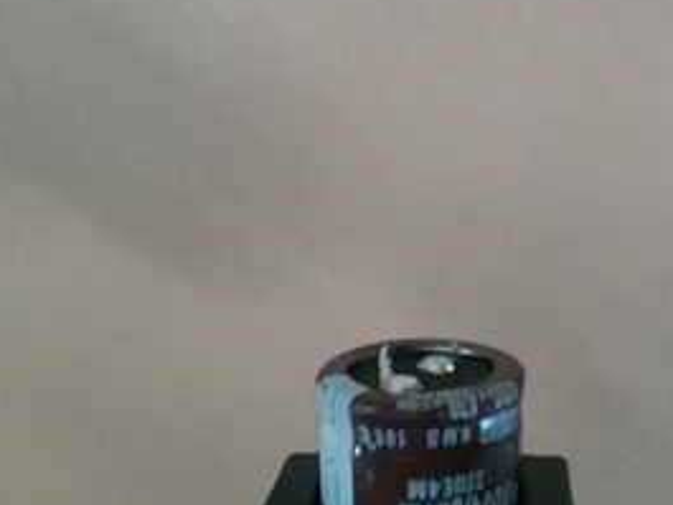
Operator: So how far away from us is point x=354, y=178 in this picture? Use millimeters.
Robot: about 256 millimeters
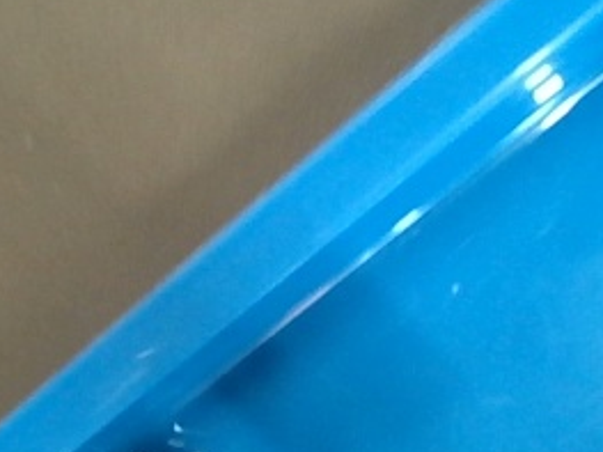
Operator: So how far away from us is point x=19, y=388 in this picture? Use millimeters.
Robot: about 204 millimeters
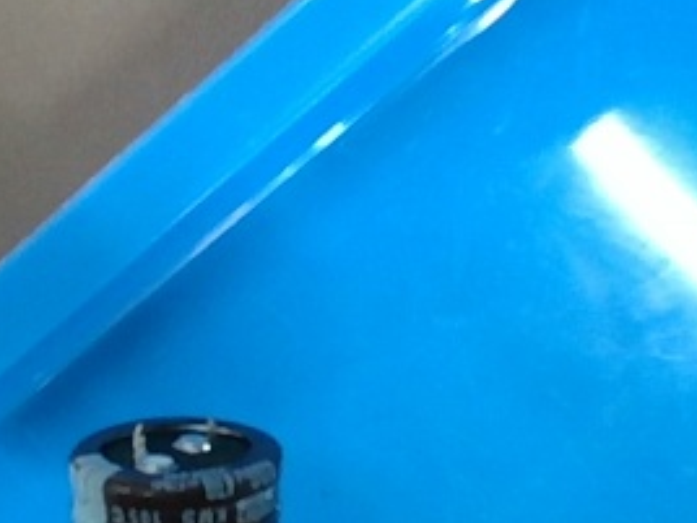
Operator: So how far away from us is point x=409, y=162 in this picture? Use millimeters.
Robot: about 189 millimeters
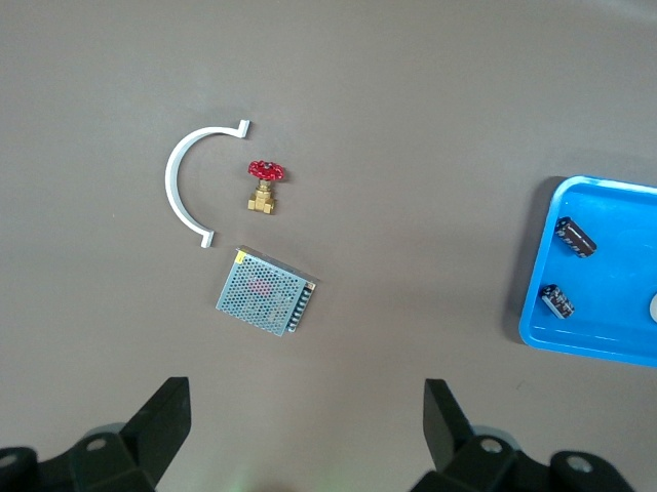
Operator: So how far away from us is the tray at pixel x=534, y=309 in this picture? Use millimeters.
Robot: about 621 millimeters
